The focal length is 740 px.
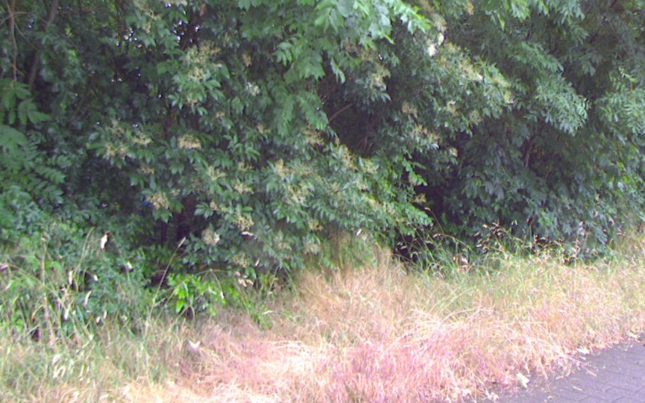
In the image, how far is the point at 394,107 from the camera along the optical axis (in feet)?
20.0

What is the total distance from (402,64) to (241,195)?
226cm

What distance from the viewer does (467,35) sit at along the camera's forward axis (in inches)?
286

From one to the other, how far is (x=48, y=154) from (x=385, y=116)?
288cm

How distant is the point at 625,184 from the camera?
10.1 metres

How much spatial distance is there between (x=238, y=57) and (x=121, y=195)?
1.23 metres

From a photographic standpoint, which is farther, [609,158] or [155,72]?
[609,158]

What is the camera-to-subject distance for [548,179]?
8.92 m

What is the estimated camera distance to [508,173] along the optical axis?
876 centimetres

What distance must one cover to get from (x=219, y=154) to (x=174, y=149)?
3.65 feet

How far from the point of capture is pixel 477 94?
21.0 feet

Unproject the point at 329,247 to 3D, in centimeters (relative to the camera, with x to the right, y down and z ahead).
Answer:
(6, 35, 607)

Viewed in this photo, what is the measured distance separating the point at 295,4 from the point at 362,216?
1.92m

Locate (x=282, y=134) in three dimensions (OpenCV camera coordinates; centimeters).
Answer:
(-27, -44, 502)

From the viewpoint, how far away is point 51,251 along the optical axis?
4.34m

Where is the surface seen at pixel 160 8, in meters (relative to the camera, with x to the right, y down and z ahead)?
(-0.95, -1.09, 4.28)

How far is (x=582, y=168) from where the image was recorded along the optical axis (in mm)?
8969

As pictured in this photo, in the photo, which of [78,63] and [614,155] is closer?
[78,63]

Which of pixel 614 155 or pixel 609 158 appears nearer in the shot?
pixel 609 158

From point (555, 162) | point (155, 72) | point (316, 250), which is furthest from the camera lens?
point (555, 162)

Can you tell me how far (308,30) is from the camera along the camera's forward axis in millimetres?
3838

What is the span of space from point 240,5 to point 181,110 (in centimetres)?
75

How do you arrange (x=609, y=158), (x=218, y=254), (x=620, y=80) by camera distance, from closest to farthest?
1. (x=218, y=254)
2. (x=620, y=80)
3. (x=609, y=158)
